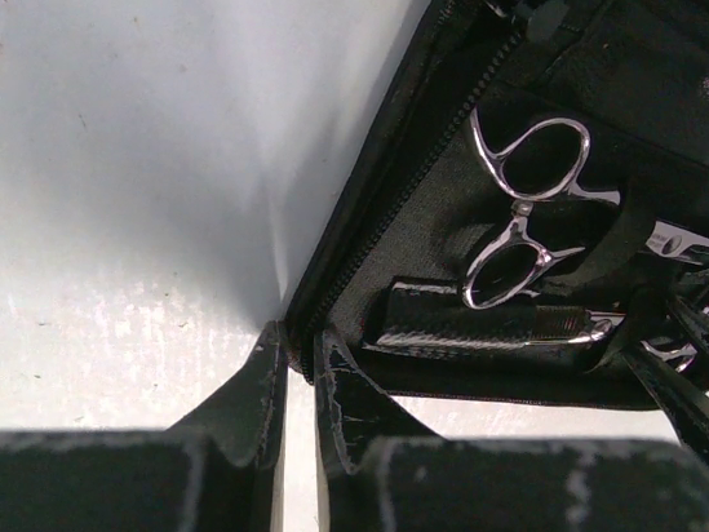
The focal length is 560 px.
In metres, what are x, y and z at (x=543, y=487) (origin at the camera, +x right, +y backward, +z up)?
(0.011, -0.033, -0.013)

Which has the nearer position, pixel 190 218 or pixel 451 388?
pixel 190 218

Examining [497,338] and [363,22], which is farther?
[497,338]

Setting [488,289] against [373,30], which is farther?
[488,289]

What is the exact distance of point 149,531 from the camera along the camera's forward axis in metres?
0.03

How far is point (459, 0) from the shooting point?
11.2 centimetres

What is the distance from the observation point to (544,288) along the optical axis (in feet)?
0.57

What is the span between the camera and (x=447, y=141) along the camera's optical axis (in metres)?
0.12

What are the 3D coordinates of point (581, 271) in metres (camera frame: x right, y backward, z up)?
(0.066, -0.167, -0.002)

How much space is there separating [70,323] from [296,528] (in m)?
0.14

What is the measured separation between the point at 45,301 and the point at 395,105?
3.48 inches

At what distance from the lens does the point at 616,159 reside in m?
0.15

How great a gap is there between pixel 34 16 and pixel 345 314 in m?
0.10

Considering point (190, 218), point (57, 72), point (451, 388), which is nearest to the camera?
point (57, 72)

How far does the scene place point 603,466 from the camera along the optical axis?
3.4 cm

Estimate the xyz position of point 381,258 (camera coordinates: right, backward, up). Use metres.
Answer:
(0.006, -0.141, 0.002)

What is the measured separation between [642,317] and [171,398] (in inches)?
6.31

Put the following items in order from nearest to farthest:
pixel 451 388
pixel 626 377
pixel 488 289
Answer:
pixel 488 289 → pixel 451 388 → pixel 626 377

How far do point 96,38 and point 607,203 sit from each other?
131 mm

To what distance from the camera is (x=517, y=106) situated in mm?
128

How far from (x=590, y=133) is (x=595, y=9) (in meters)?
0.03

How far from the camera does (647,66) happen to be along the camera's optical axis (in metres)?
0.14

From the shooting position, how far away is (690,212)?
17.8 centimetres
